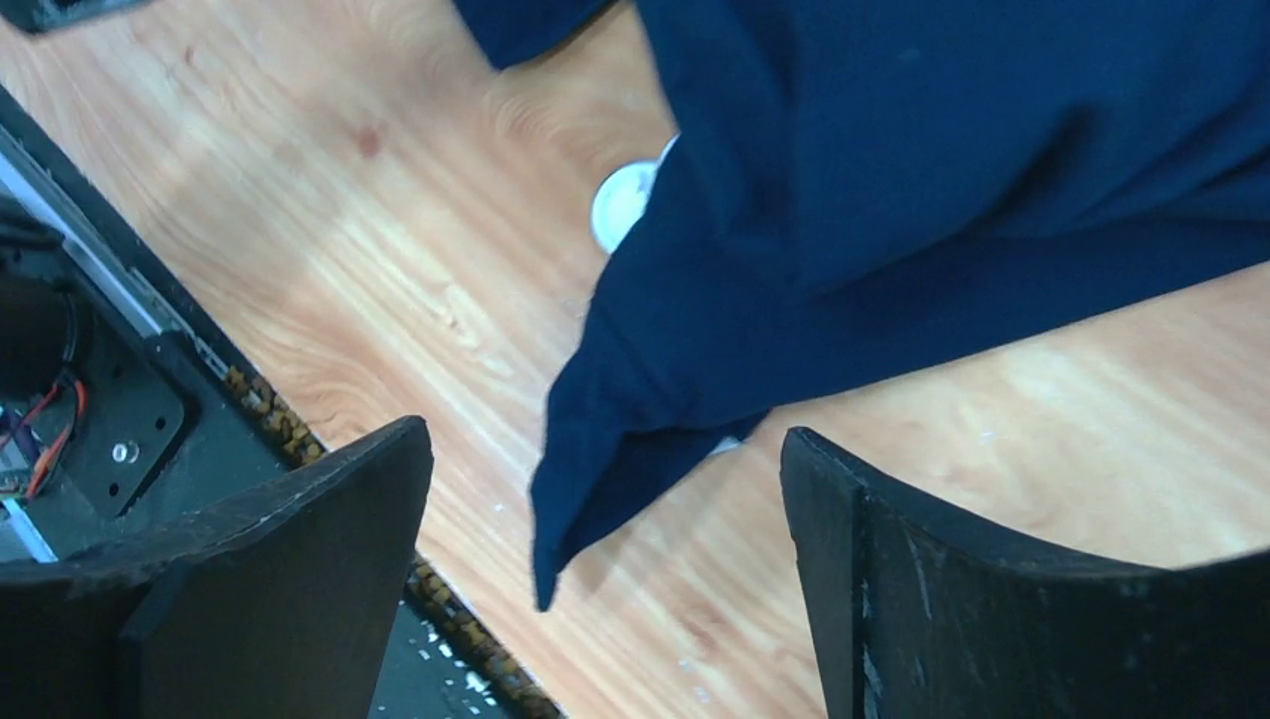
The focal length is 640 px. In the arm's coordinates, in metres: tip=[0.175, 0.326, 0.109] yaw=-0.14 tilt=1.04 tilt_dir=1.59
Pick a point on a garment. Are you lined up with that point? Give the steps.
Garment: at (963, 171)
Spot straight below the gripper: (673, 439)
Offset right in the image: about 0.087 m
Offset up in the image: about 0.066 m
Image right, in the arm's axes = (cos(yaw), sin(yaw)) = (cos(-0.14), sin(-0.14)) = (0.990, -0.140)
Image up, in the arm's axes = (-sin(yaw), cos(yaw)) = (0.140, 0.990)
Move = offset right * image right + offset up * image up = 0.087 * (0.990, -0.140) + 0.066 * (0.140, 0.990) = (0.095, 0.053) m
Target = tip + move = (0.175, 0.326) + (0.095, 0.053) = (0.270, 0.379) m
Distance to move = sqrt(0.095^2 + 0.053^2) = 0.109 m
Lined up (within 0.02 m)? 0.109 >= 0.02, so no
